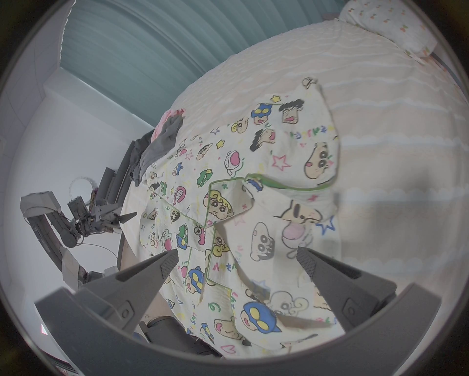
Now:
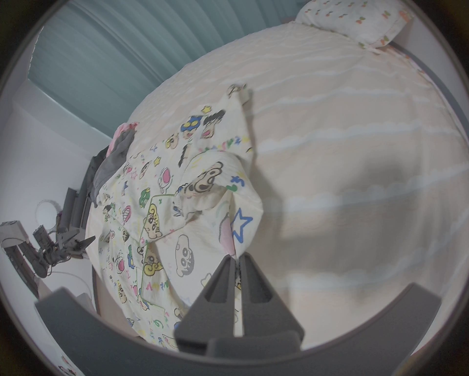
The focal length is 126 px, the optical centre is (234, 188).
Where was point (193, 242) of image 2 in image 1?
[275, 228]
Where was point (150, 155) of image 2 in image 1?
[211, 138]
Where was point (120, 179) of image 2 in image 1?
[172, 160]
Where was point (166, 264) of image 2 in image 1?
[235, 246]
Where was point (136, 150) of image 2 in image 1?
[189, 134]
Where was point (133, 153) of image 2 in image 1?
[187, 136]
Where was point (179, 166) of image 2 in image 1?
[253, 149]
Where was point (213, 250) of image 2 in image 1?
[298, 233]
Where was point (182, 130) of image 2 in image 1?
[253, 116]
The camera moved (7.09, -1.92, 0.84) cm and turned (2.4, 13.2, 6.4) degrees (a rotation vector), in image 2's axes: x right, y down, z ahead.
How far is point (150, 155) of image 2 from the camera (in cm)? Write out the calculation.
Match in image 1: (211, 138)
Lens distortion: too large to triangulate
Depth ≈ 27.1 cm
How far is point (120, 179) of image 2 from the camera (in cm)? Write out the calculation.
Match in image 1: (172, 160)
Lens distortion: too large to triangulate
Depth ≈ 30.7 cm
